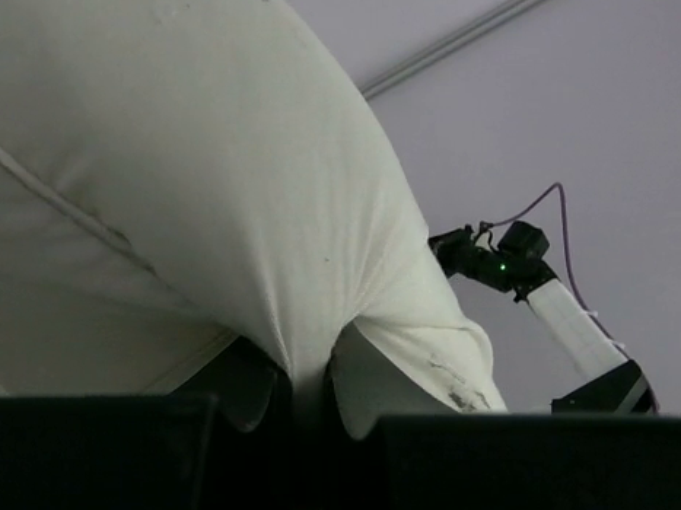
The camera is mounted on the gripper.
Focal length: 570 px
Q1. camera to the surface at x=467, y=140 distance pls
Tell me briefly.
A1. Roughly 122.8 centimeters.

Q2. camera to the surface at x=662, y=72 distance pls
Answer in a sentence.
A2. That's 111.1 centimeters.

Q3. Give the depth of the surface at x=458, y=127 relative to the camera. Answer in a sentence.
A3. It's about 124.0 centimeters away.

